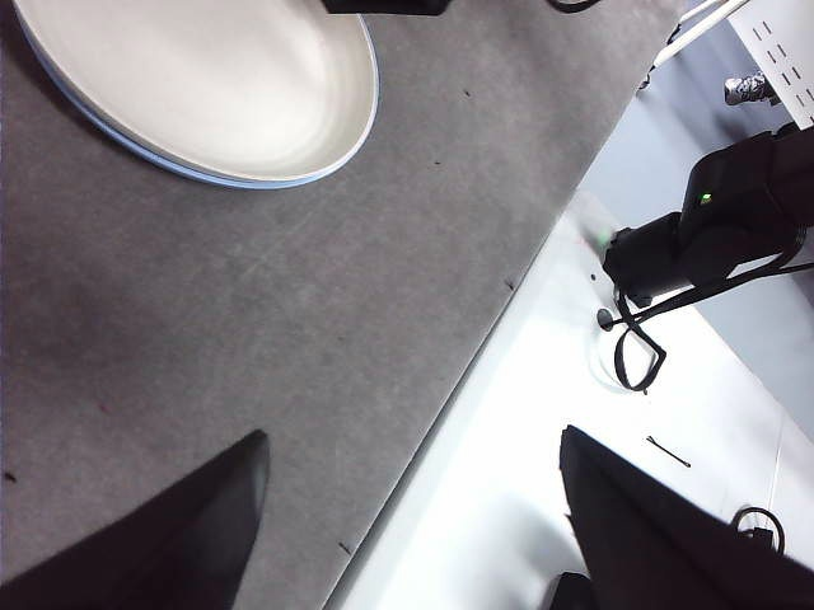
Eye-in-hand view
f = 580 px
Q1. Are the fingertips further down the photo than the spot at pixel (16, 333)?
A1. yes

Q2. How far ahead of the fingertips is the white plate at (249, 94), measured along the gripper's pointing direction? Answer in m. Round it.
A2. 0.27

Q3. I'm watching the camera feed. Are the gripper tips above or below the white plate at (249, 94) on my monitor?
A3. below

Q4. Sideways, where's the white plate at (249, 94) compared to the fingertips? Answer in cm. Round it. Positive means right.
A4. -10

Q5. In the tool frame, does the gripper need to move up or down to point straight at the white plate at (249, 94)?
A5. up

